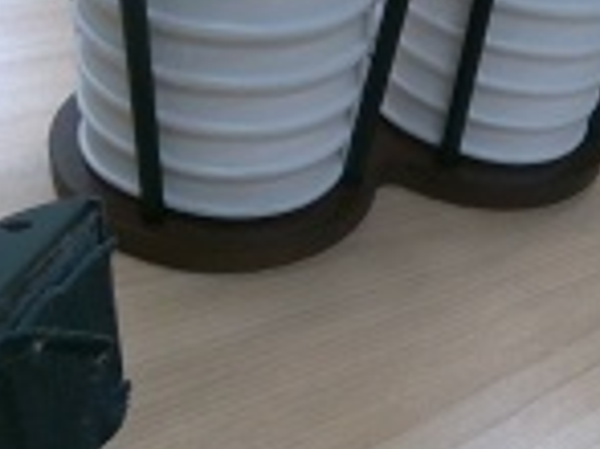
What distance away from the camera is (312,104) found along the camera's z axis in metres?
0.25

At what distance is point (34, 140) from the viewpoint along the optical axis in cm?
30.5

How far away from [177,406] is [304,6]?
107mm

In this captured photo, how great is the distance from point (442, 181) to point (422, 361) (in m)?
0.08

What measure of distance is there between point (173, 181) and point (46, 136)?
7.2 centimetres

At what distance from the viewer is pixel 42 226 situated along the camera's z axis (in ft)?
0.32

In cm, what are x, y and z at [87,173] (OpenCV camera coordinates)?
(-6.3, -1.5, 27.7)

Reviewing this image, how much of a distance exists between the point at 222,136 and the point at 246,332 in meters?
0.05

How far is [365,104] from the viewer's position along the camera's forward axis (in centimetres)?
26.9

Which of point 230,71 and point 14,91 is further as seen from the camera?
point 14,91

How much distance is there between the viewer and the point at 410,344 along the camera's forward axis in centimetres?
25.2

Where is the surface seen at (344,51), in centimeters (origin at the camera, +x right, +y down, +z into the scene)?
(1.3, -4.8, 24.9)

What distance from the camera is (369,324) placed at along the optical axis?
257mm

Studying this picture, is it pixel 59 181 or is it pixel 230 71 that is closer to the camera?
pixel 230 71

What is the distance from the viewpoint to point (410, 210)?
0.30m

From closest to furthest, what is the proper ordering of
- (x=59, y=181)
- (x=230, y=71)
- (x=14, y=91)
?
(x=230, y=71), (x=59, y=181), (x=14, y=91)

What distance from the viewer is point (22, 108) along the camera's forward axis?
31.8 cm

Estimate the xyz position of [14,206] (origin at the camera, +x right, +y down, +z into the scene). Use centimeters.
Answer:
(-8.6, -0.5, 28.0)

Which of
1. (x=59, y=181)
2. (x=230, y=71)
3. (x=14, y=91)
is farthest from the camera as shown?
(x=14, y=91)

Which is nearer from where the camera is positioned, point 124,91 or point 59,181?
point 124,91

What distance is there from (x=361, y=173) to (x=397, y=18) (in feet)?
0.18

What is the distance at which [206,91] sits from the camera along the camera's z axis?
0.24 metres

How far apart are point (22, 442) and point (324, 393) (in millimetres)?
158
